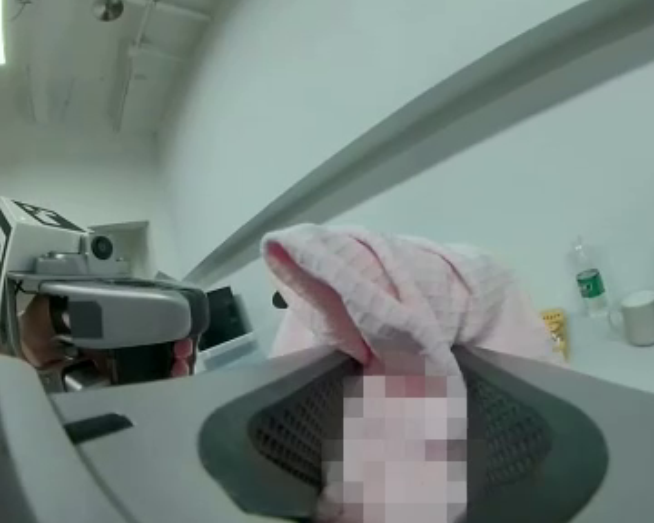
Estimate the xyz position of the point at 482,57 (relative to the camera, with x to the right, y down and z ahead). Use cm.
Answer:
(35.0, -49.4, 47.4)

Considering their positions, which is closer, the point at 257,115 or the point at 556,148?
the point at 556,148

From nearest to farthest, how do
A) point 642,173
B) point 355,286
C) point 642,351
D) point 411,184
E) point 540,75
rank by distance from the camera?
point 355,286 < point 642,351 < point 642,173 < point 540,75 < point 411,184

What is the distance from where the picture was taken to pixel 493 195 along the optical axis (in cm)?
67.7

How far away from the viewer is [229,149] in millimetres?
1481

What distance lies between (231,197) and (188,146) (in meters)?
0.883

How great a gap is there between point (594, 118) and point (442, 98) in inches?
17.17

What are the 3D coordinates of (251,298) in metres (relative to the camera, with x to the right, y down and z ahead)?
(-0.510, 0.253, 1.931)

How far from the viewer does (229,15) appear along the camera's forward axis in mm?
1355

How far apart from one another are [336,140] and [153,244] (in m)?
2.554

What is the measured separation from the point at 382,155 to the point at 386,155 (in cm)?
1.5

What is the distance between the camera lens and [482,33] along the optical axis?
17.90 inches

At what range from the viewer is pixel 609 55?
326mm

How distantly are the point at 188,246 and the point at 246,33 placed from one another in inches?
66.72

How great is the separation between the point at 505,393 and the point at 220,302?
2.052 metres

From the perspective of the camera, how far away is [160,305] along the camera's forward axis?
134 millimetres

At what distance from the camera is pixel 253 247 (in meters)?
1.768

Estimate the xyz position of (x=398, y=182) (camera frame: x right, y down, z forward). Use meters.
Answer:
(0.244, -0.276, 0.909)

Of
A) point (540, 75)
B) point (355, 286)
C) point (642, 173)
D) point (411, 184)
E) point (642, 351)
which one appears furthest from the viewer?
point (411, 184)

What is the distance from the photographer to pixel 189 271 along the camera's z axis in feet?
7.995

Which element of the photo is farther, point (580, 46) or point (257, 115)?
point (257, 115)

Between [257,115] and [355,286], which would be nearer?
[355,286]

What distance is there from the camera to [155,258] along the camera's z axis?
8.855 ft
